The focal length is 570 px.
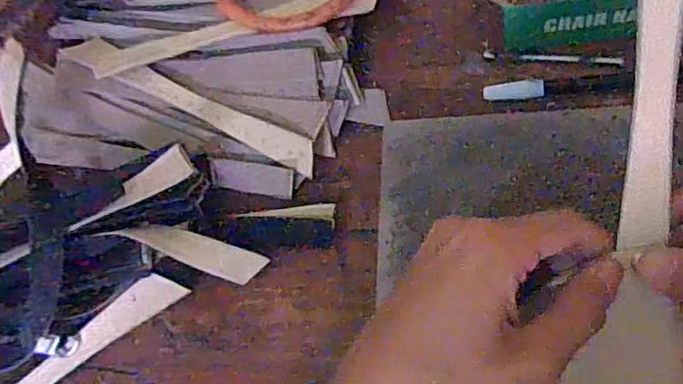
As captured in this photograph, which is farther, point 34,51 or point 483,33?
point 34,51

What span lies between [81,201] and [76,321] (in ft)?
0.232

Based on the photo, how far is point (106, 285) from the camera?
1.208 feet

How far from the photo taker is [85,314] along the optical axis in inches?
14.51

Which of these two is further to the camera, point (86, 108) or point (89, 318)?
point (86, 108)

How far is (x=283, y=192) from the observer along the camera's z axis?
36.1 cm

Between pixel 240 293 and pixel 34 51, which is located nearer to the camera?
pixel 240 293

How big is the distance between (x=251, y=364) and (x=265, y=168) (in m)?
0.118

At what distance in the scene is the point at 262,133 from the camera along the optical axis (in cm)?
36.6

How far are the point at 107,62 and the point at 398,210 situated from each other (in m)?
0.213

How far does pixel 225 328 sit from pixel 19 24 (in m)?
0.228

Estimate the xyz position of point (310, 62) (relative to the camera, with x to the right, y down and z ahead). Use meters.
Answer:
(-0.015, -0.077, 0.359)

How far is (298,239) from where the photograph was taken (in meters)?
0.355

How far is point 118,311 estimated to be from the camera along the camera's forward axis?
14.55 inches

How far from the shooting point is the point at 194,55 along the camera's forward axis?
0.394 metres

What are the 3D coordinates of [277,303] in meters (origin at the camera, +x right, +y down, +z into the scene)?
(-0.035, 0.067, 0.353)

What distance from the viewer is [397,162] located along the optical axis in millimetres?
337

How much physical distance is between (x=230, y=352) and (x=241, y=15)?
0.202 meters

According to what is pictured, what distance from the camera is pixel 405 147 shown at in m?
0.339

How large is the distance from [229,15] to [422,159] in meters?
0.149

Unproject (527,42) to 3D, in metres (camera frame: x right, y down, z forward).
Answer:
(0.116, -0.093, 0.342)
